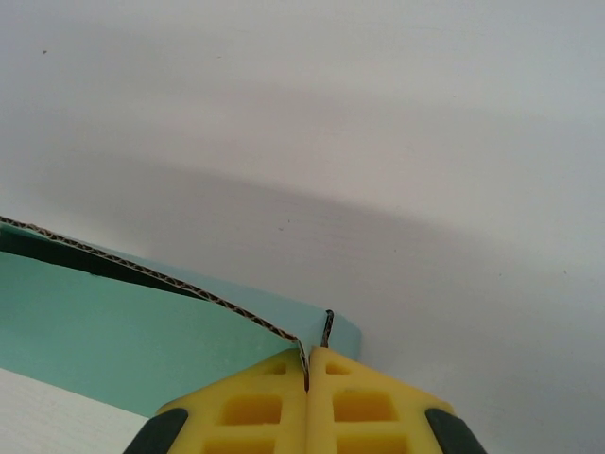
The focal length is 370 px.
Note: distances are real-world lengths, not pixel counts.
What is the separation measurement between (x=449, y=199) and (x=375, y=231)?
0.161ft

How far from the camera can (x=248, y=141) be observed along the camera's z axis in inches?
10.67

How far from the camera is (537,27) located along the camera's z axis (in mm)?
263

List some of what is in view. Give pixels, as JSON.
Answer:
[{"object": "box", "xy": [124, 331]}]

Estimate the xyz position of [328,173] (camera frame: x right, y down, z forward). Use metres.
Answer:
(0.016, -0.035, 0.247)

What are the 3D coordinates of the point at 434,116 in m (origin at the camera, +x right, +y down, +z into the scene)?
(0.088, -0.074, 0.249)

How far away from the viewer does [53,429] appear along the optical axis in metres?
0.21

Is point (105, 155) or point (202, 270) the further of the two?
point (105, 155)

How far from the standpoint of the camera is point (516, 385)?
17.8cm

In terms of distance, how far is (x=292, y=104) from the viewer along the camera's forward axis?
277mm

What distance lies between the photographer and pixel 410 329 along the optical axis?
19.8 cm

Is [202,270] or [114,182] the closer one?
[202,270]

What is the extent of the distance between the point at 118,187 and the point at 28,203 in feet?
0.26

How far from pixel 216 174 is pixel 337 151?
8.7 cm

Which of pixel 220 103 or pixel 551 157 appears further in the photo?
pixel 220 103

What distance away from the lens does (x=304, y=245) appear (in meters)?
0.23

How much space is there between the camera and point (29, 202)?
0.944ft

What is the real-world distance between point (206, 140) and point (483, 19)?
0.749 feet
